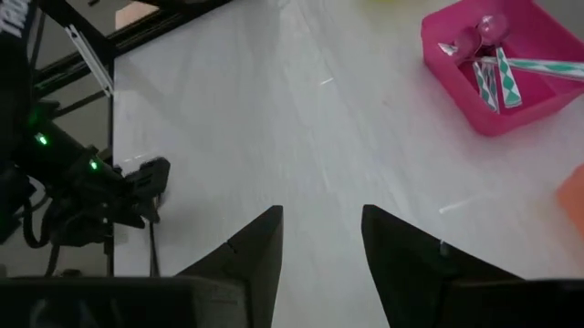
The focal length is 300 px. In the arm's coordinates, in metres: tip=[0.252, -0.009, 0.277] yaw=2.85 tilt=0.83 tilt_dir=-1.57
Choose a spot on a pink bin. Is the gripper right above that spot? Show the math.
Pink bin: pixel (540, 40)
Where the gripper would land: (374, 274)
Error right in the picture: about 0.242 m
Error up in the picture: about 0.275 m
Picture right, in the arm's axes = (cos(yaw), sin(yaw)) = (cos(2.85), sin(2.85)) = (-0.958, 0.287)
Picture up, in the arm's axes = (-sin(yaw), cos(yaw)) = (-0.287, -0.958)
Move = error right * picture right + error up * picture up = 0.242 * (-0.958, 0.287) + 0.275 * (-0.287, -0.958) = (-0.311, -0.194) m
Target = tip + move = (0.252, -0.009) + (-0.311, -0.194) = (-0.059, -0.203) m
Length of the move = sqrt((-0.311)^2 + (-0.194)^2) = 0.367 m
Lined up (within 0.02 m)? 0.367 >= 0.02, so no
